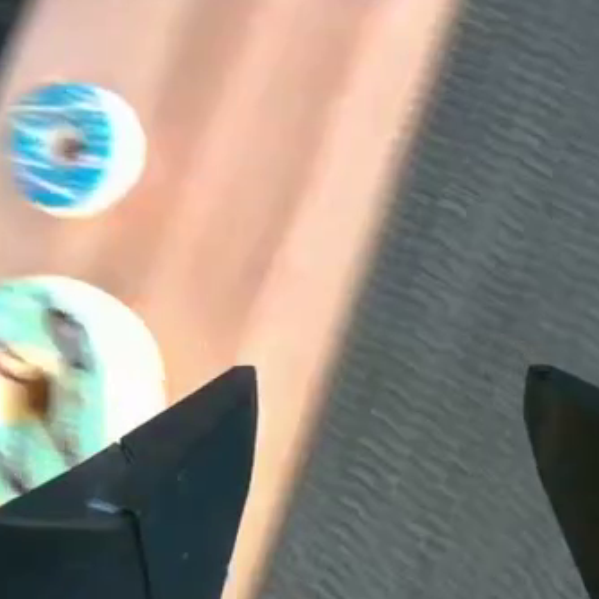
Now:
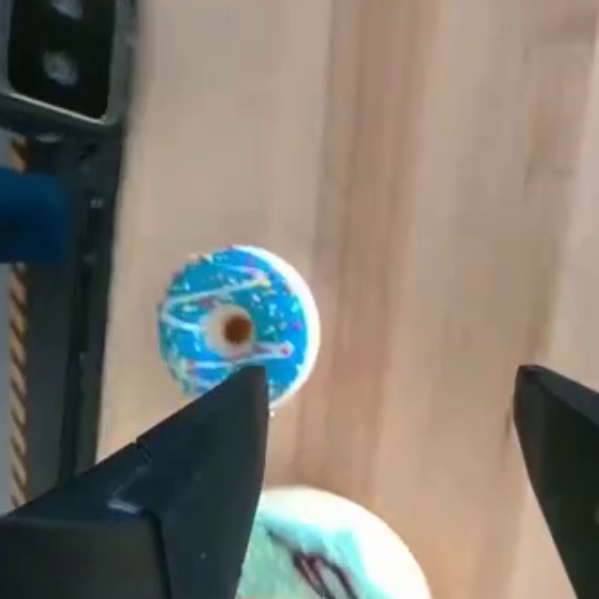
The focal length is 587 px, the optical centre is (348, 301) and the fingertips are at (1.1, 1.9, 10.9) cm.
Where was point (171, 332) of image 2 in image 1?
[18, 133]
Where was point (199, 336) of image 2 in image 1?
[40, 143]
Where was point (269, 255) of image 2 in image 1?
[109, 96]
